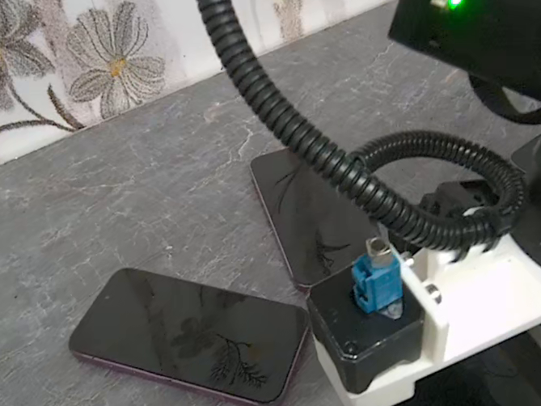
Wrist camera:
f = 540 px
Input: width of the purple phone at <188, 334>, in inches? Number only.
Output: 2.7
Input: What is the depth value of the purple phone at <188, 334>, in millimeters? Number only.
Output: 345
